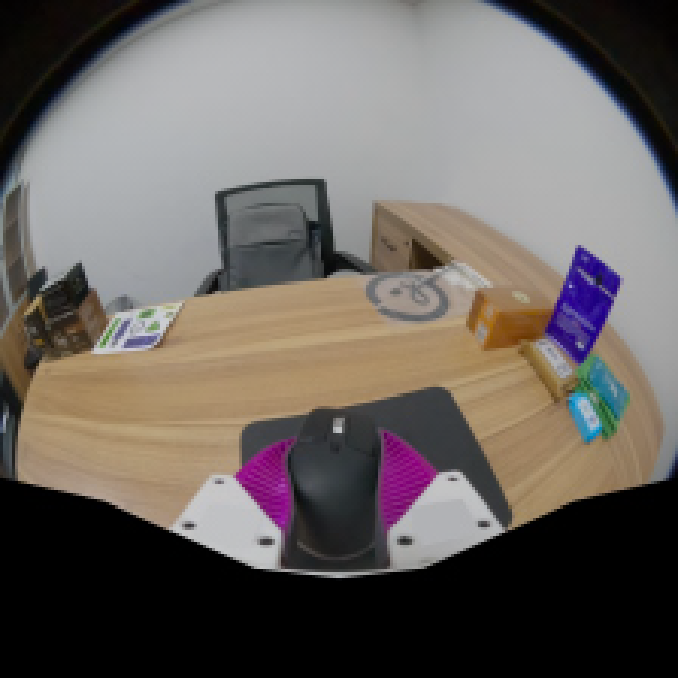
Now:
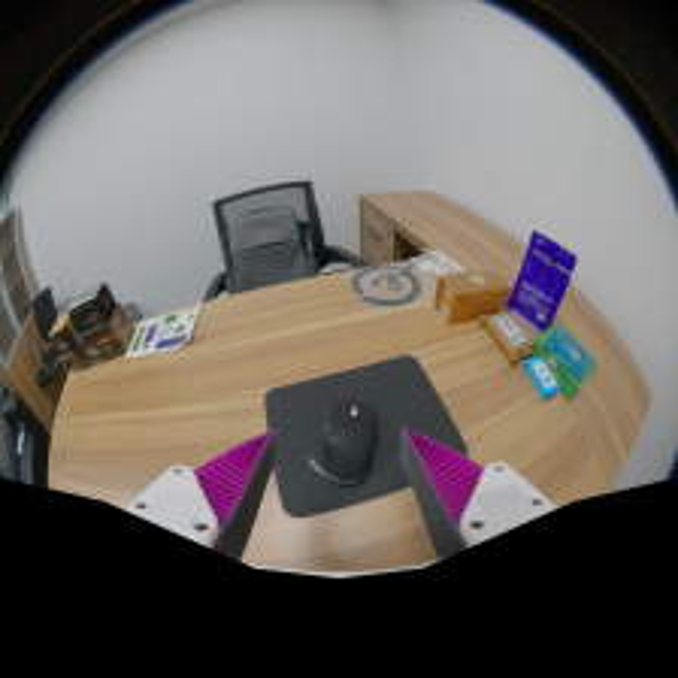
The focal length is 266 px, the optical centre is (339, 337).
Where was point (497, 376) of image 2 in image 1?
[542, 416]
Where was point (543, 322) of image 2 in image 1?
[582, 351]
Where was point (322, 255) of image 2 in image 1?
[330, 261]
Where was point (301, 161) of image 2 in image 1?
[315, 162]
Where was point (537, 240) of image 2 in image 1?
[581, 257]
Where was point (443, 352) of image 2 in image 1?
[481, 384]
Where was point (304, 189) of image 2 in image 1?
[316, 186]
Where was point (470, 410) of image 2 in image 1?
[514, 461]
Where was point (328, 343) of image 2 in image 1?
[334, 363]
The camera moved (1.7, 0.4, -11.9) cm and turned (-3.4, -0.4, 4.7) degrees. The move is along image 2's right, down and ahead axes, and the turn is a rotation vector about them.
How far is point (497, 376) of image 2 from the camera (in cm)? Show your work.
In image 1: (542, 416)
Lens distortion: too large to triangulate
Estimated depth ≈ 39.5 cm
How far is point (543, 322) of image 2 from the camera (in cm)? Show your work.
In image 1: (582, 351)
Lens distortion: too large to triangulate
Estimated depth ≈ 45.0 cm
